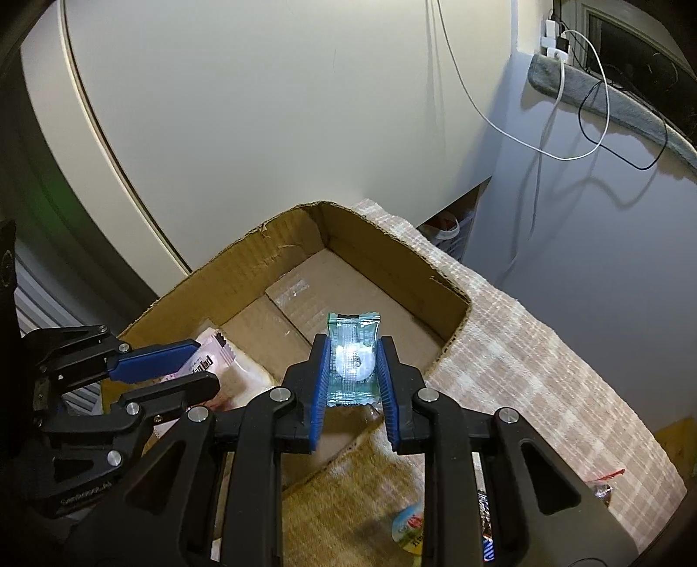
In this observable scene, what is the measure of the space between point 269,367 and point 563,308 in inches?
28.41

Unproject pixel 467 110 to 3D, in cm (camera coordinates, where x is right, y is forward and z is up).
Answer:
(19.4, 35.0, 27.4)

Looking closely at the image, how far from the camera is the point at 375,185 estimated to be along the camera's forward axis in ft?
1.11

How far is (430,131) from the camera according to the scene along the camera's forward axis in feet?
1.09

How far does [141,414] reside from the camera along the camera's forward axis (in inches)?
3.05

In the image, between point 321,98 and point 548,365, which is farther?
point 321,98

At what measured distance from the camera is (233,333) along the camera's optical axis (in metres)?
0.22

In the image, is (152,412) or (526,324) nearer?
(152,412)

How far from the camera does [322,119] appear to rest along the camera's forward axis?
0.23 m

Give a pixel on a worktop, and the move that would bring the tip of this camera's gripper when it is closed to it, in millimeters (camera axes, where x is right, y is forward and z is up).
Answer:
[544, 371], offset (159, 39, -42)

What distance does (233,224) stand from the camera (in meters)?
0.24

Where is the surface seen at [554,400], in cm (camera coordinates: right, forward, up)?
(16.5, 15.2, -10.0)

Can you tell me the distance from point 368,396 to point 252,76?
236 mm

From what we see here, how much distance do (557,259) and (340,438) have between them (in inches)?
24.90

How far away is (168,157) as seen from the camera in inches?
6.29

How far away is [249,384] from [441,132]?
402 mm

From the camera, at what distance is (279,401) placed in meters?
0.07

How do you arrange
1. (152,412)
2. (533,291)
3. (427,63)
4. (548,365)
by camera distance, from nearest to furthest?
(152,412)
(548,365)
(427,63)
(533,291)

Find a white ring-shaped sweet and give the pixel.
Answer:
[354,357]
